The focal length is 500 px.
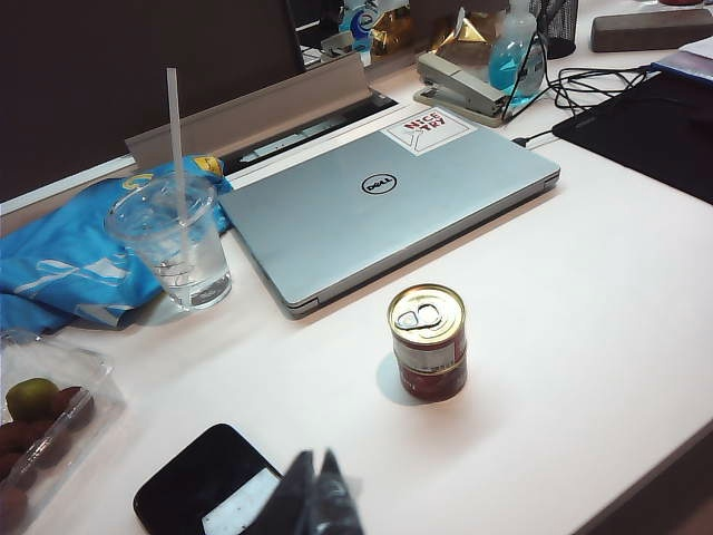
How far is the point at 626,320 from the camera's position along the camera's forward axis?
0.407 m

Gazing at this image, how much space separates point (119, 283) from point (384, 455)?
0.314 meters

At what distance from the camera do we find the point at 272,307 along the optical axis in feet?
1.580

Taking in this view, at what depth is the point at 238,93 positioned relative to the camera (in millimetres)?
755

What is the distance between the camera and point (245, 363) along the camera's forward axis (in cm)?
43.6

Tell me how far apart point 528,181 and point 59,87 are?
58.7 centimetres

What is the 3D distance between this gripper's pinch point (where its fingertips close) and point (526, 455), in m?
0.284

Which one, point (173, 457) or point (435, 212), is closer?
point (173, 457)

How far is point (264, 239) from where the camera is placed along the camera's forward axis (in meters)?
0.527

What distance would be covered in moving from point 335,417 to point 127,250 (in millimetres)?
303

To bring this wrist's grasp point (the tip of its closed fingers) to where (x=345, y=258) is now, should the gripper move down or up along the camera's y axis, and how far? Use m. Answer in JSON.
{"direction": "up", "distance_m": 0.048}

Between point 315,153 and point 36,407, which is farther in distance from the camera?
point 315,153

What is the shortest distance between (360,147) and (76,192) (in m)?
0.387

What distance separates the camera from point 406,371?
0.369 meters

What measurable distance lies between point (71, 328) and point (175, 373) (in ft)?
0.477

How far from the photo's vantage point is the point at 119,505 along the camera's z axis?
0.358 meters

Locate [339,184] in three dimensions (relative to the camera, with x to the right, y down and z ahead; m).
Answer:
(-0.031, -0.098, 0.584)

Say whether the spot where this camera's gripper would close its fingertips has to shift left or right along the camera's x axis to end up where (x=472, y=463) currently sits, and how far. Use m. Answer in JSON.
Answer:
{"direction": "right", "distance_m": 0.081}

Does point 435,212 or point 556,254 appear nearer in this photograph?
point 556,254

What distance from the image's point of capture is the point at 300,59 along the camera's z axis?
76.8cm

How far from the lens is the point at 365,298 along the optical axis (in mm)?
471

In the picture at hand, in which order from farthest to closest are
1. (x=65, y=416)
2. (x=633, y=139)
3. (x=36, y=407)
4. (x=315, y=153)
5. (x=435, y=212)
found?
(x=315, y=153) > (x=633, y=139) > (x=435, y=212) > (x=36, y=407) > (x=65, y=416)

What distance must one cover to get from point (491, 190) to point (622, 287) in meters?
0.161

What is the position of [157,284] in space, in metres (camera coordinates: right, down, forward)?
(-0.208, 0.016, 0.507)

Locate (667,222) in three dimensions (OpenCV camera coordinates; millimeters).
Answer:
(286, -44, 482)

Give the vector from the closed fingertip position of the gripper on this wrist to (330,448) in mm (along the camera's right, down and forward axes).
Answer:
(-16, 92, 270)

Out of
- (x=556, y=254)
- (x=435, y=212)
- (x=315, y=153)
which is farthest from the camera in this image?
(x=315, y=153)
